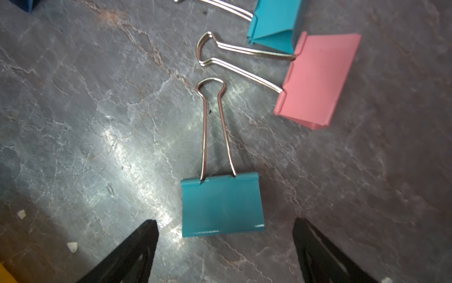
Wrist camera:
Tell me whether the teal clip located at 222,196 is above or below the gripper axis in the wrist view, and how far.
Up 1.2 centimetres
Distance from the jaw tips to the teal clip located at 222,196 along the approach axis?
1.4 centimetres
